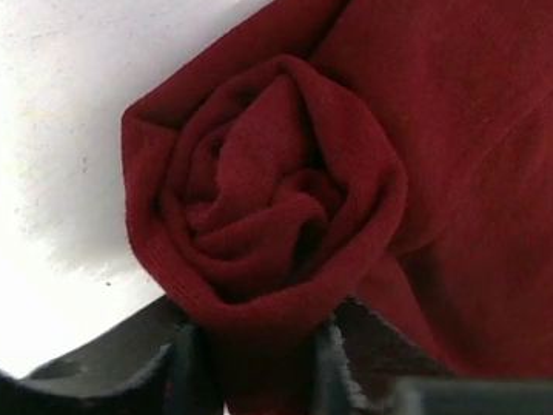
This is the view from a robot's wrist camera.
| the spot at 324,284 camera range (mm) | 110 |
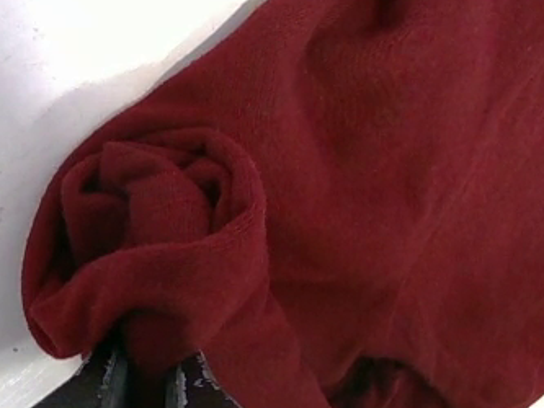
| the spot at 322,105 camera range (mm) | 169 |
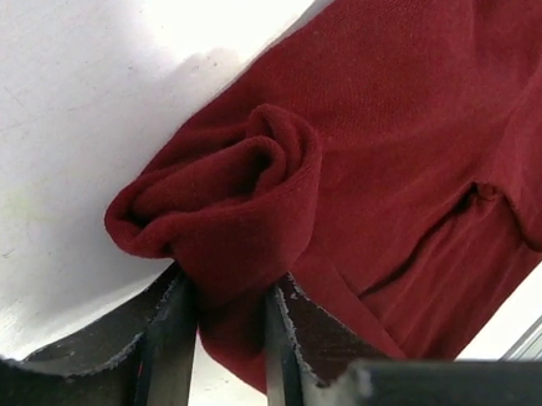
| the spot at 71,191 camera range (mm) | 121 |
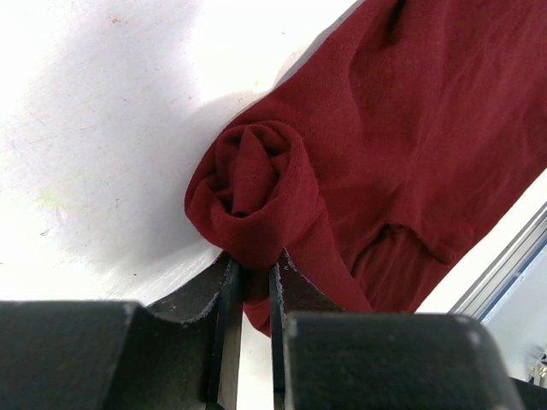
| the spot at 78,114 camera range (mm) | 111 |
